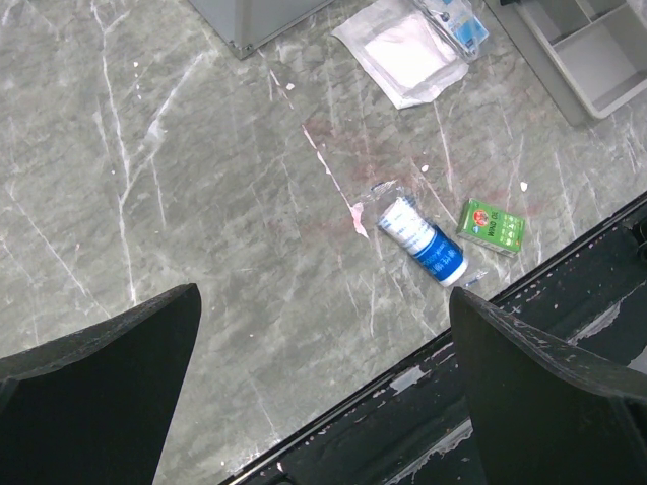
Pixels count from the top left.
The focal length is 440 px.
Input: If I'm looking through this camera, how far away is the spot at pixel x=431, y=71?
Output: 0.404 m.
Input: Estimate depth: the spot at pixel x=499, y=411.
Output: 0.101 m.
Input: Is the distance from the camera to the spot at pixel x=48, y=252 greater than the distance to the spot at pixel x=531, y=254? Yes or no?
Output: No.
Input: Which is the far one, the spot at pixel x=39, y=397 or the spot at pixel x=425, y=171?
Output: The spot at pixel x=425, y=171.
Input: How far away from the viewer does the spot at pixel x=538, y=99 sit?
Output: 0.451 m.
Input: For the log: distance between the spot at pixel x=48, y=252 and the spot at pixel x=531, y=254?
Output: 0.408 m.
